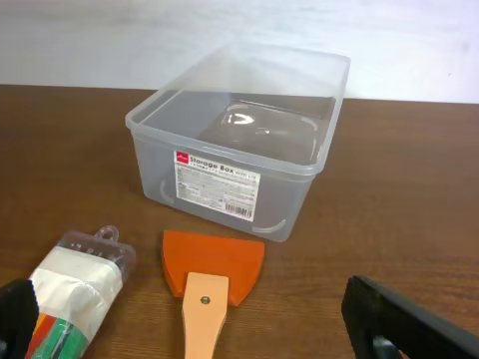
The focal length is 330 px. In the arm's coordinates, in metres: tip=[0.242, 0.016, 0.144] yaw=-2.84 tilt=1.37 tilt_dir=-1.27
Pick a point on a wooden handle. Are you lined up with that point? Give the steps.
Wooden handle: at (206, 287)
Where the gripper would land, going straight down: below the image
Gap right in the image ≈ 0.014 m
Gap up in the image ≈ 0.096 m
Image right, in the arm's axes = (cos(yaw), sin(yaw)) = (cos(-2.84), sin(-2.84)) = (-0.955, -0.297)
Image up, in the arm's axes = (-sin(yaw), cos(yaw)) = (0.297, -0.955)
Move = gap right × image right + gap up × image up = 0.014 × (-0.955, -0.297) + 0.096 × (0.297, -0.955) = (0.015, -0.096) m
Target = tip + move = (0.242, 0.016) + (0.015, -0.096) = (0.257, -0.080) m
Length of the move = √(0.015² + (-0.096)²) = 0.097 m
Lined up (within 0.02 m)? 0.097 ≥ 0.02, so no
